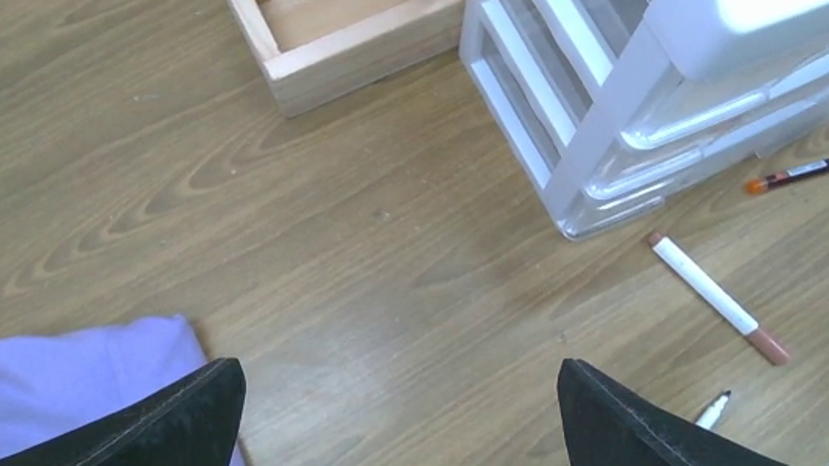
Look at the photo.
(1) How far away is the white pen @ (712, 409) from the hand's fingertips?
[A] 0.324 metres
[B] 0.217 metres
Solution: A
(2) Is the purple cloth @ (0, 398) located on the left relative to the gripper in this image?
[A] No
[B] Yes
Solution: B
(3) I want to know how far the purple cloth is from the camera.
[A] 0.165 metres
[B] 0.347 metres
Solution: B
